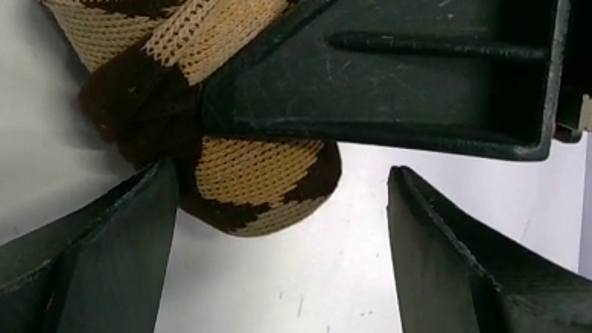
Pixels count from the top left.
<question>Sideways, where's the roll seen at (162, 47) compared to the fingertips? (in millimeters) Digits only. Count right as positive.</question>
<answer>-25</answer>
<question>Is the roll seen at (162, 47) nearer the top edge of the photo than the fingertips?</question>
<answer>yes</answer>
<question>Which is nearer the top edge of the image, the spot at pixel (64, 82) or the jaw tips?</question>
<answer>the spot at pixel (64, 82)</answer>
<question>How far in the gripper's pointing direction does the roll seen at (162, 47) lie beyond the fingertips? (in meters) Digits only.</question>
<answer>0.009</answer>
